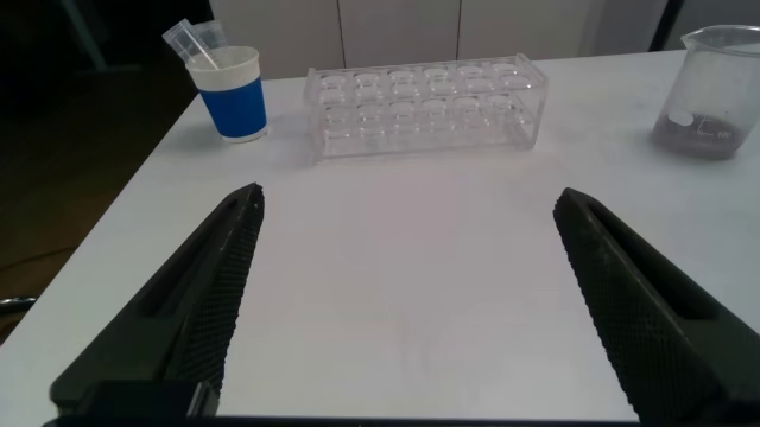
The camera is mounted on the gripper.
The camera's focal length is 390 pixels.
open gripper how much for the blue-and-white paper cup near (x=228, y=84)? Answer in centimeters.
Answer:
6.6
